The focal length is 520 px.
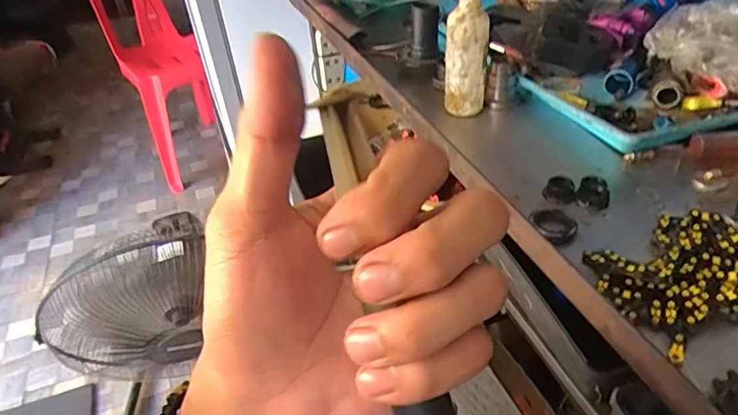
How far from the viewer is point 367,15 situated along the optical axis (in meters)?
0.781

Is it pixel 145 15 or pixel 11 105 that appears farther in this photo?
pixel 11 105

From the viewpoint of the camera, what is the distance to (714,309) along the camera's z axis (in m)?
0.296

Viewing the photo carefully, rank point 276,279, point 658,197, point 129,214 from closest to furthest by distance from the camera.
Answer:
point 276,279, point 658,197, point 129,214

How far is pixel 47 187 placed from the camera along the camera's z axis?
2007 millimetres

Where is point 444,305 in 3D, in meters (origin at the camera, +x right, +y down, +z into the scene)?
(0.024, 0.031, 0.164)

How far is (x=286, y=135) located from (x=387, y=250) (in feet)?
0.182

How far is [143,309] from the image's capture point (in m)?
1.045

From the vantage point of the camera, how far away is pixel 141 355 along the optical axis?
1.062 meters

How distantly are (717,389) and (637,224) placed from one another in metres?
0.144

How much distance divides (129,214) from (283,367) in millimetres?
1877

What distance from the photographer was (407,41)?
0.645 meters

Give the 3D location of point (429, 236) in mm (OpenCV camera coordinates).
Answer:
(18, 9, 157)

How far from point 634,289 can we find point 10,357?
62.44 inches

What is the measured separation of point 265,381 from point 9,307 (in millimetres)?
1705

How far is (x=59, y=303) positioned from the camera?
1038 millimetres

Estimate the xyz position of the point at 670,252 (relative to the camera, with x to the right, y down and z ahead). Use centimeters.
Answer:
(19.8, 2.9, 33.0)

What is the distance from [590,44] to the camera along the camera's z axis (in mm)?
557

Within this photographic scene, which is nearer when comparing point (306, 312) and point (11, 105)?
point (306, 312)

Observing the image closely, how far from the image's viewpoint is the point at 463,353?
173mm

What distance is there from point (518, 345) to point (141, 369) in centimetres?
86.0

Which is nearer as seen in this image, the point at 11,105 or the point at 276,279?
the point at 276,279

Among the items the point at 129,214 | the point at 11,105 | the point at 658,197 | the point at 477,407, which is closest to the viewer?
the point at 658,197
